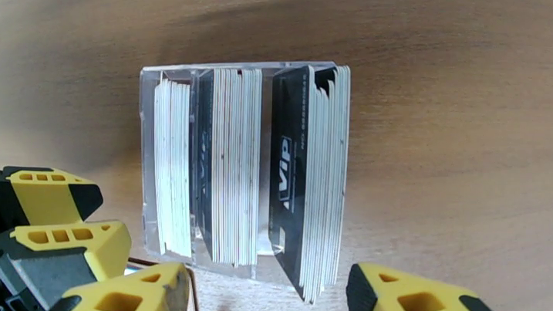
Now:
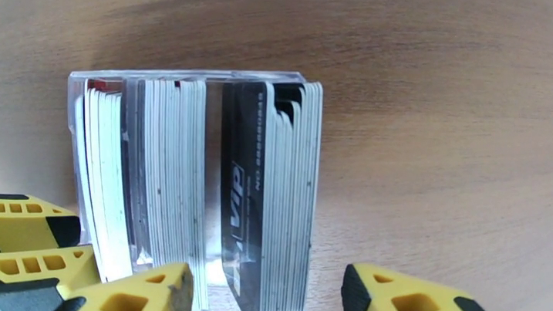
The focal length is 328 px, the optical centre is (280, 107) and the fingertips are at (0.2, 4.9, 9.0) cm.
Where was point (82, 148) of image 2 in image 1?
[152, 130]
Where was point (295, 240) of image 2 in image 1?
[332, 188]
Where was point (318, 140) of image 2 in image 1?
[348, 109]
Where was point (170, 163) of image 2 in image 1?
[232, 132]
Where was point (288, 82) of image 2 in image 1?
[324, 69]
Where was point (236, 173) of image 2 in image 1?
[284, 144]
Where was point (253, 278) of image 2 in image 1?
[297, 226]
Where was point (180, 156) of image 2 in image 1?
[242, 125]
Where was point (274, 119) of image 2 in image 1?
[315, 92]
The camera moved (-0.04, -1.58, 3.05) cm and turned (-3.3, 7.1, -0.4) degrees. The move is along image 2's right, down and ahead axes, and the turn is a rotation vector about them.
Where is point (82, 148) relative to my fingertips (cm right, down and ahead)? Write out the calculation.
Match in image 1: (152, 130)
Lens distortion: too large to triangulate
Depth ≈ 11.1 cm
Right of the camera ≈ -7.9 cm
Down from the camera ≈ 1.6 cm
From the fingertips = (right, down, depth) - fingertips = (-7.9, 1.6, 11.1) - (0.2, 4.9, 9.0) = (-8.1, -3.3, 2.1) cm
Is that point where the fingertips would close? no
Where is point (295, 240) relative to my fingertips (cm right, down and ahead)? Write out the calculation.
Match in image 1: (332, 188)
Lens distortion: small
Corrected for the turn = (332, 188) rotated by (3.3, -7.1, 0.4) degrees = (290, 168)
Shift in y = 168 - 240 = -72 px
Pixels from centre = 168 - 107 = 61 px
Depth = (focal length * move down - pixels from centre * move ahead) / shift = (328 * (-1.58) - 61 * 3.05) / (-72) = (-518.24 - 186.05) / (-72) = -704.29 / (-72) = 9.8 cm
Right of the camera ≈ 0.5 cm
Down from the camera ≈ 4.2 cm
From the fingertips = (right, down, depth) - fingertips = (0.5, 4.2, 9.8) - (0.2, 4.9, 9.0) = (0.3, -0.7, 0.8) cm
Is that point where the fingertips would close? maybe
